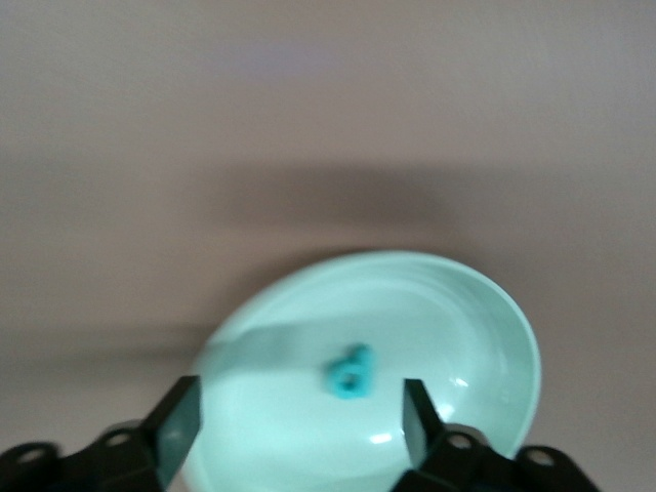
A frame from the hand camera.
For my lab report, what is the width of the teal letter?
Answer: About 25 mm.
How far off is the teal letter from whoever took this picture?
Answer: It's 223 mm away.
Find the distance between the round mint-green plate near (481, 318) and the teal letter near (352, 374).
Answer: Close to 79 mm.
